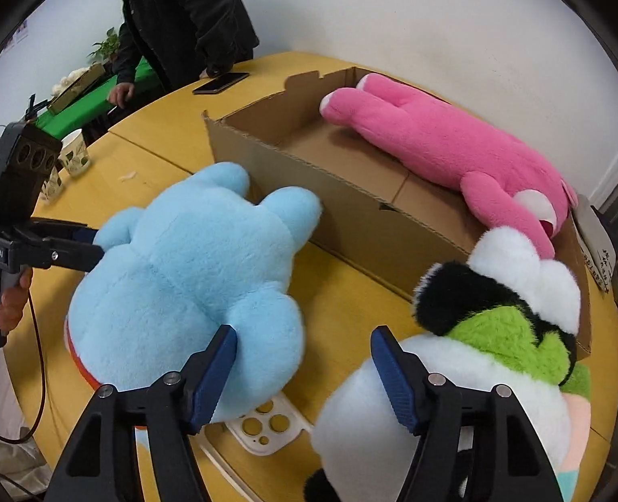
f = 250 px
real distance the spot at pixel column 233, row 78 to the spot at pixel column 384, row 406: 650 millimetres
depth difference (the spot at pixel column 233, row 78 farther than the spot at pixel column 213, row 113): 114 millimetres
farther one between the spot at pixel column 365, row 333 and the spot at pixel column 234, row 340: the spot at pixel column 365, row 333
nearest to cam (the spot at pixel column 384, row 406|the spot at pixel column 356, row 71): the spot at pixel column 384, row 406
the spot at pixel column 267, row 407 depth estimate: 140 millimetres
